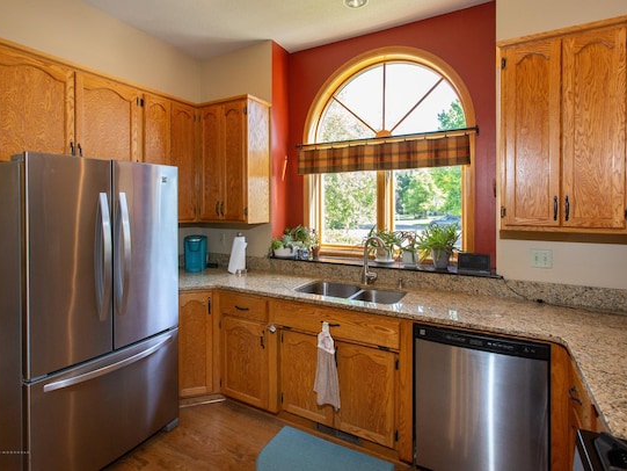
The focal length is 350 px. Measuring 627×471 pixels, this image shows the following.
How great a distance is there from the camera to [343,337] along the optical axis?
211 cm

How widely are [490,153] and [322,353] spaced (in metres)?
1.81

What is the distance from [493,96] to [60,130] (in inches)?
112

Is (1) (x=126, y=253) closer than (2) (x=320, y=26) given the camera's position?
Yes

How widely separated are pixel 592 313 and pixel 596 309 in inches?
4.5

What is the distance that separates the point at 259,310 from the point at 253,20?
2.24m

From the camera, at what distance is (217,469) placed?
2.00 meters

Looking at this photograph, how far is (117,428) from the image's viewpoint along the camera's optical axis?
2.01 m

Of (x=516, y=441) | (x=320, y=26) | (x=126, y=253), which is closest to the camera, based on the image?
(x=516, y=441)

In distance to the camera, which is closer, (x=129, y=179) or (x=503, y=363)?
(x=503, y=363)

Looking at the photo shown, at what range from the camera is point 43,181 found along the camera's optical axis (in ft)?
5.52

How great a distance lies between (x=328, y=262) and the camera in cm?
286

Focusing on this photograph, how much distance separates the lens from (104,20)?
8.88 feet

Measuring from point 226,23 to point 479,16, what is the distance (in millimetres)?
1921

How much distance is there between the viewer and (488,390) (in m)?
1.68

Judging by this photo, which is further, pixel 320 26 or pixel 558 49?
pixel 320 26

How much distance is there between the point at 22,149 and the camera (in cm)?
199

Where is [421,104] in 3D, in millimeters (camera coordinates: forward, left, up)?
(2793, -870, 1050)

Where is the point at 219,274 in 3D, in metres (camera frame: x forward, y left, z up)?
(3.07, 0.82, -0.34)

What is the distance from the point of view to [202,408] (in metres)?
2.61

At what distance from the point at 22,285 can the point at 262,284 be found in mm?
1363

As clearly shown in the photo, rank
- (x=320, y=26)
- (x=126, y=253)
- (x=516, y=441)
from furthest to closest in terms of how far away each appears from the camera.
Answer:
(x=320, y=26) > (x=126, y=253) > (x=516, y=441)

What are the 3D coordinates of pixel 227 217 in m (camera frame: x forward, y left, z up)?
(3.06, 0.74, 0.16)
